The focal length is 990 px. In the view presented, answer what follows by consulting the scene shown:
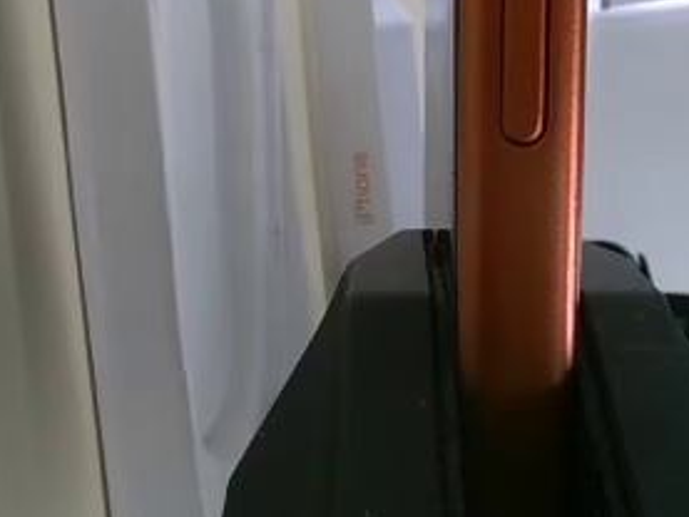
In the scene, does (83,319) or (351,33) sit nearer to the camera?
(83,319)

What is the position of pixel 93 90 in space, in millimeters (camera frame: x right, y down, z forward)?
(-53, -36, 209)

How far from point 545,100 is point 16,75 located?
14.8 centimetres

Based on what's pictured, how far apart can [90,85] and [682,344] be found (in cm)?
16.3

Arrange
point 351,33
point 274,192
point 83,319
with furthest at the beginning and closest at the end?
point 351,33 → point 274,192 → point 83,319

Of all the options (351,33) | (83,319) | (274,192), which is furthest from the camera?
(351,33)

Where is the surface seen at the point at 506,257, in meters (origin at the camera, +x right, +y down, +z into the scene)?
(0.011, 0.000, 0.067)

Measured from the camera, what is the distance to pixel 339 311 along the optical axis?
7.8cm

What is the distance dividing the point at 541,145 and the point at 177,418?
0.561 ft

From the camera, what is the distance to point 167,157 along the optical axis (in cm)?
21.8

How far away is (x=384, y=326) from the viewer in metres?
0.074

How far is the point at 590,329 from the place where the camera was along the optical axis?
0.074 m

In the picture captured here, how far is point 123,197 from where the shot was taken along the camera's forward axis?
8.43 inches

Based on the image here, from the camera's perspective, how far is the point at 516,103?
0.213ft

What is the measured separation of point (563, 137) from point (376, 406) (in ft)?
0.072

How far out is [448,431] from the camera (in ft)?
0.209

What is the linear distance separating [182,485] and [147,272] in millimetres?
50

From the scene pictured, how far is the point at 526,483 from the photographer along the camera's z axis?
0.070 metres

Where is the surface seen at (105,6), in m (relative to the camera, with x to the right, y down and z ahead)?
(-0.051, -0.054, 0.208)

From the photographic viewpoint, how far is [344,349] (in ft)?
0.238
